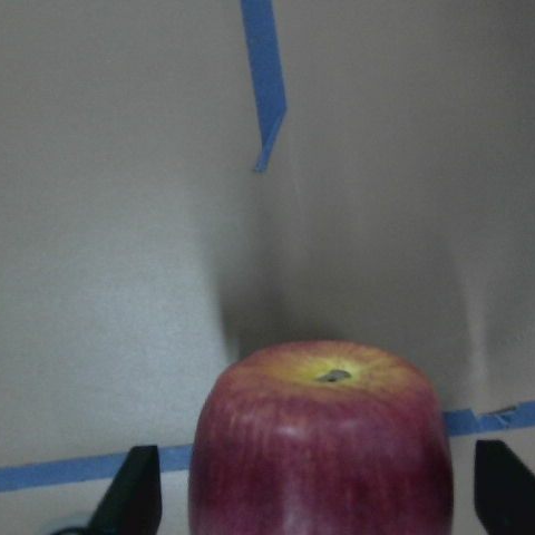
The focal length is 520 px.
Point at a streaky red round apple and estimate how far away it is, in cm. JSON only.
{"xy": [321, 439], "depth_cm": 12.1}
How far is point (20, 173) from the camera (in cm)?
17.8
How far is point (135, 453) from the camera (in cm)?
13.8
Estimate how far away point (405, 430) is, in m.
0.126
